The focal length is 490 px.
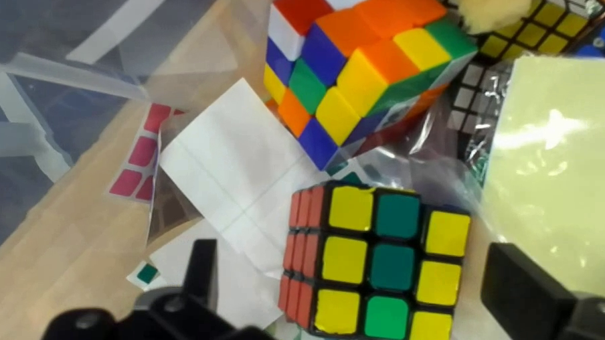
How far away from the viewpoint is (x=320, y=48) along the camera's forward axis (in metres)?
0.183

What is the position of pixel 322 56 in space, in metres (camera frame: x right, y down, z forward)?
(0.007, -0.041, 0.183)

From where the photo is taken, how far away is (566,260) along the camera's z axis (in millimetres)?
175

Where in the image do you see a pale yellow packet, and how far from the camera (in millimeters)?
(591, 176), 170 millimeters

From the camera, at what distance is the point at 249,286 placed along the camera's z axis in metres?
0.221

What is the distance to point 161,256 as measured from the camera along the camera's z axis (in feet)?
0.696

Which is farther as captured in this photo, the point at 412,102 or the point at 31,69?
the point at 412,102

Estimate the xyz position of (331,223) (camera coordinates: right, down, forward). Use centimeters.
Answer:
(1.0, 1.9, 17.3)

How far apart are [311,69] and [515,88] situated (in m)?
0.074

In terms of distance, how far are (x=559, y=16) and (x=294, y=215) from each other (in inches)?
5.11

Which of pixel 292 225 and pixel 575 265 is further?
pixel 292 225

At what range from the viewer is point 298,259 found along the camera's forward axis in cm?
19.6

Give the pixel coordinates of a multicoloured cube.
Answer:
(363, 63)

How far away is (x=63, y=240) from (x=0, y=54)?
0.334 m

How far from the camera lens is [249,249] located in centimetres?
22.4

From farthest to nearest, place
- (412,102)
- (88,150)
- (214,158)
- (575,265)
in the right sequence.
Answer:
1. (88,150)
2. (214,158)
3. (412,102)
4. (575,265)

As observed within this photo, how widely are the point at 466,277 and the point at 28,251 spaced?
1.340ft

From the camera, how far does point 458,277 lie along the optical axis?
7.10 inches

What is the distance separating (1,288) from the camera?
0.455 m
